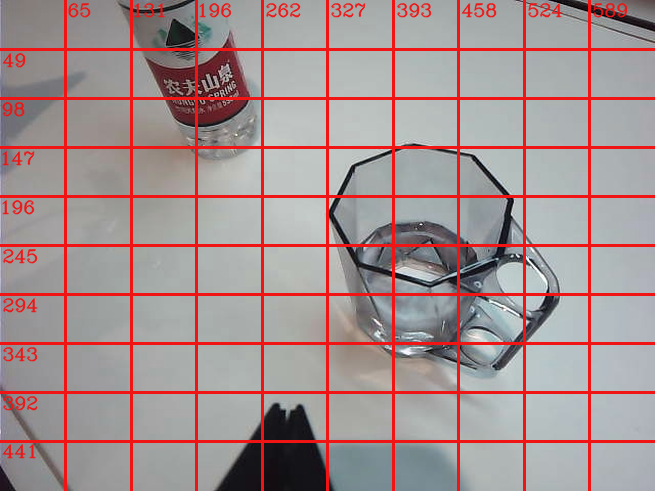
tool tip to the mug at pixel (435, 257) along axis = 174 millimeters
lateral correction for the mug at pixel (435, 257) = right
